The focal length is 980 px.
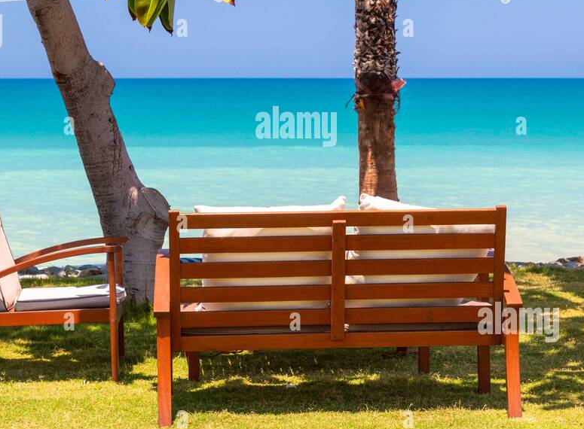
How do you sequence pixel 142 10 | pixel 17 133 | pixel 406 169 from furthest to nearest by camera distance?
pixel 17 133 → pixel 406 169 → pixel 142 10

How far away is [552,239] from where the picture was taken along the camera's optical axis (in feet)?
44.3

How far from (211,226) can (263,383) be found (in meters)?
1.02

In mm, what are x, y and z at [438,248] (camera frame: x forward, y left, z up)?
(4148, -619, -144)

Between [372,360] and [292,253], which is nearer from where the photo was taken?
[292,253]

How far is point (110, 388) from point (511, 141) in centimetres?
3104

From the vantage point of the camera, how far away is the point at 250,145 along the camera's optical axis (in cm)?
3446

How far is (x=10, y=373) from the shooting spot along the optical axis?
5104 mm

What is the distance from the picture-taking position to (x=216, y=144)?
34741mm

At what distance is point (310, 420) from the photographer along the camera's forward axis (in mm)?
4031

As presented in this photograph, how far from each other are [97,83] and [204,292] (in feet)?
8.42

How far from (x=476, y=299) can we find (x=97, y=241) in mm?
2239

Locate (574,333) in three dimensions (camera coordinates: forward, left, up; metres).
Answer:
(5.99, -1.71, -0.72)

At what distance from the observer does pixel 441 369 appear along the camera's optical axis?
5.01m

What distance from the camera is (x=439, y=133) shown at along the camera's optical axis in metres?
37.9

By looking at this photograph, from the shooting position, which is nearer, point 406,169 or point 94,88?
point 94,88

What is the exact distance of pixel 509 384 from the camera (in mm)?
4114

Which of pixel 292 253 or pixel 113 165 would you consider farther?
pixel 113 165

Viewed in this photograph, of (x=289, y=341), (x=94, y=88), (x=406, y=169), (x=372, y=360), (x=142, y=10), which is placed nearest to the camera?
(x=142, y=10)

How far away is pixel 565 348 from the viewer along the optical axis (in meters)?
5.56

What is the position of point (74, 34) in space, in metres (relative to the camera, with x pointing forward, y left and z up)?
(6.11, 1.37, 1.13)

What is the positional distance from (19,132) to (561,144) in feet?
66.9

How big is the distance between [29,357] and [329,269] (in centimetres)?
216
